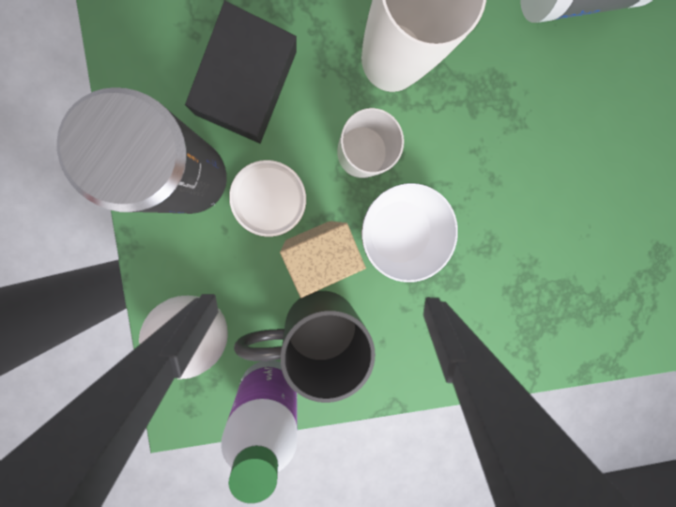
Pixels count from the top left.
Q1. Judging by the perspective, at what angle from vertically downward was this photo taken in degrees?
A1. 9

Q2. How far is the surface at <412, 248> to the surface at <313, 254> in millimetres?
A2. 145

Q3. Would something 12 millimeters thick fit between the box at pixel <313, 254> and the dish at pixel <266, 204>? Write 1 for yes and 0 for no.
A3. 0

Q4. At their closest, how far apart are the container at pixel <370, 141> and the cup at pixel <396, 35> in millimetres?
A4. 29

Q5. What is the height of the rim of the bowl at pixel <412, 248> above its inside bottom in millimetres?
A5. 28

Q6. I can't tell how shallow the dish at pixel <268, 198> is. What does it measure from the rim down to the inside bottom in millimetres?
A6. 8

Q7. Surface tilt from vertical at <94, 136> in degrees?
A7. 90

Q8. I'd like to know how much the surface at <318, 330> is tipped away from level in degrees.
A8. 0

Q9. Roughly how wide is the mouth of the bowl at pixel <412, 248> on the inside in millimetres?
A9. 82

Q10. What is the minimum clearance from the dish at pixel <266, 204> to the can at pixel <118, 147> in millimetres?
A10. 6

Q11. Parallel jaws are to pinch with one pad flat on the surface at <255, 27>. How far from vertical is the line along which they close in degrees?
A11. 0

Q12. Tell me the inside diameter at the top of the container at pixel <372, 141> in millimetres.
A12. 48

